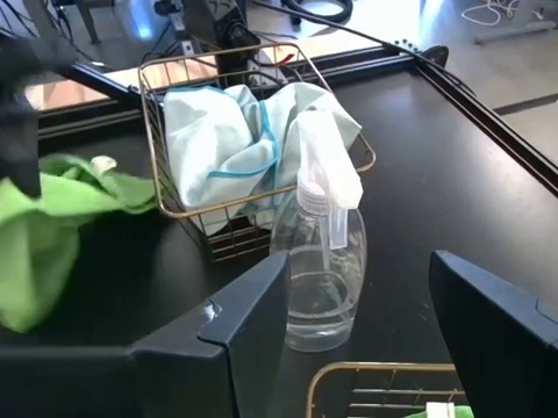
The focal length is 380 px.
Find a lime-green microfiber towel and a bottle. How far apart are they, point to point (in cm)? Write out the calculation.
Lime-green microfiber towel: at (22, 243), depth ≈ 32.9 cm
Bottle: at (316, 288), depth ≈ 30.7 cm
Difference across the image ≈ 26.2 cm
Depth difference = 32.9 - 30.7 = 2.2 cm
Total distance = √(difference across the image² + depth difference²) = √(26.2² + 2.2²) = 26.3 cm
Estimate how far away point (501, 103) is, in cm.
227.0
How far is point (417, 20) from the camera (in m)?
2.990
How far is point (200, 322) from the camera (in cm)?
6.6
